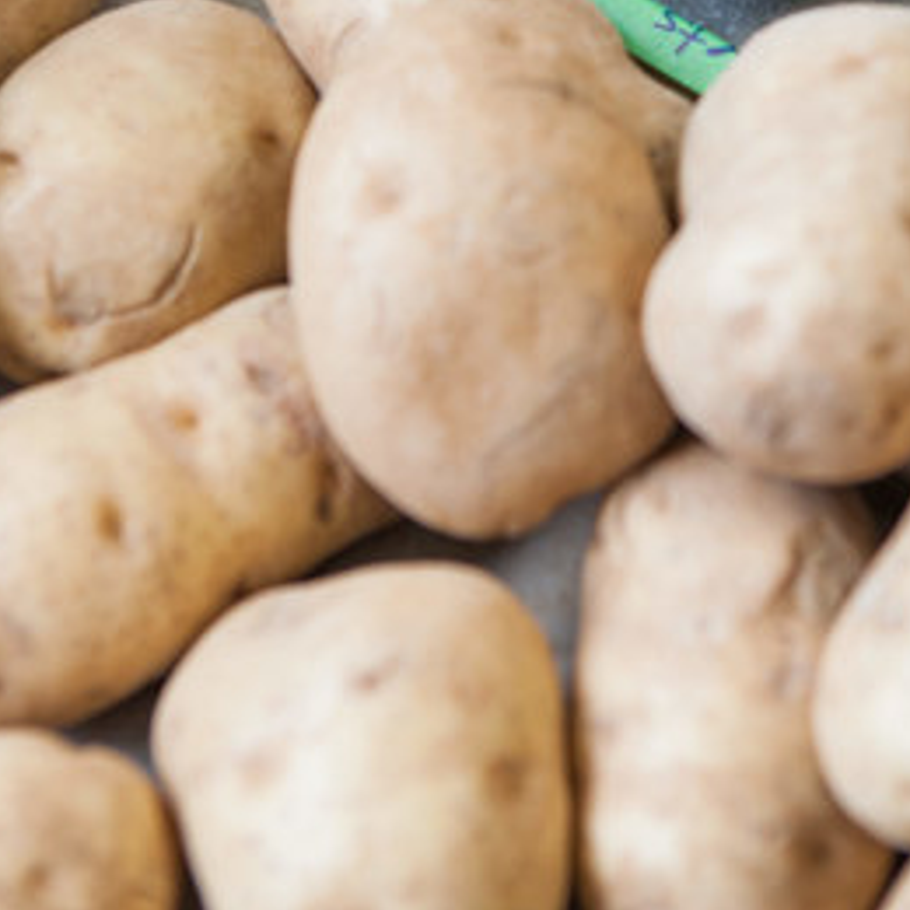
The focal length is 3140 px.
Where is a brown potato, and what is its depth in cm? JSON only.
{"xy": [474, 271], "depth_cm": 54.3}
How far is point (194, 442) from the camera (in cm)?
56.9
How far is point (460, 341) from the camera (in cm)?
54.2
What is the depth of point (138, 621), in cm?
55.3
